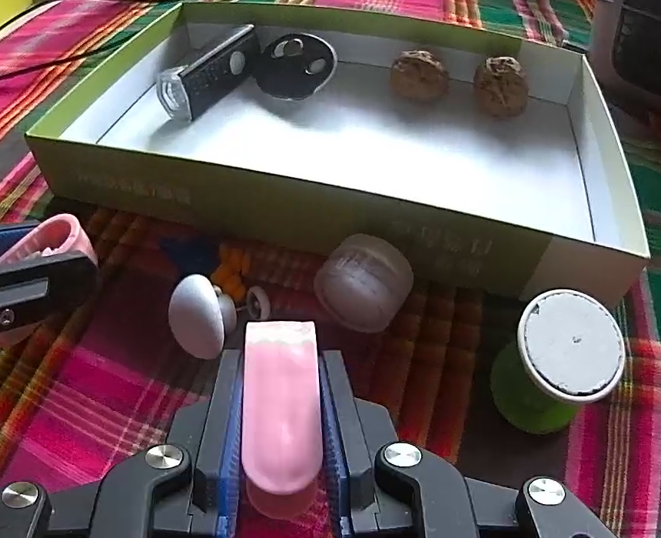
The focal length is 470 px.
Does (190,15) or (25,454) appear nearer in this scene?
(25,454)

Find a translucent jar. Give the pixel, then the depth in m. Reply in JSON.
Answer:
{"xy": [364, 280], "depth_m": 0.135}

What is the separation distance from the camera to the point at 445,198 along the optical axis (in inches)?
7.44

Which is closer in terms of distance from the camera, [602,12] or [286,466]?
[286,466]

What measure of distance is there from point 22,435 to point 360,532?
119 millimetres

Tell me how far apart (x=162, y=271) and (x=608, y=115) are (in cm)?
19.6

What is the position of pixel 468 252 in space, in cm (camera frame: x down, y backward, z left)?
(-0.5, -14.6, -4.4)

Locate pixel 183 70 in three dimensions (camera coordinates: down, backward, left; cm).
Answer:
(-9.4, -20.2, 6.8)

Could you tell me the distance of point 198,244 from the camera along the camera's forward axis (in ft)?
0.501

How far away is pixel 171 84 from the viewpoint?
0.670ft

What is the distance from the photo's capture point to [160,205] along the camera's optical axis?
17.2 centimetres

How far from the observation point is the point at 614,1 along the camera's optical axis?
210mm

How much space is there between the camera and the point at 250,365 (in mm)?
108

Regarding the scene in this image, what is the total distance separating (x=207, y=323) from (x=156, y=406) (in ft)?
0.108

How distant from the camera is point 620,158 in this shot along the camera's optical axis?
159mm

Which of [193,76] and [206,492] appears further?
[193,76]

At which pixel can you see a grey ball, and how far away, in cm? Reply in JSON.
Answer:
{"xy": [199, 315], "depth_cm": 13.1}

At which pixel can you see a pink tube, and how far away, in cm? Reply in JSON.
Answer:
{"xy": [280, 407], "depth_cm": 10.1}

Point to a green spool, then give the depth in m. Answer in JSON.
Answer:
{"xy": [560, 361], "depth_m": 0.111}

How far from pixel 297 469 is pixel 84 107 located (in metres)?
0.189

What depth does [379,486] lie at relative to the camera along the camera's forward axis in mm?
78
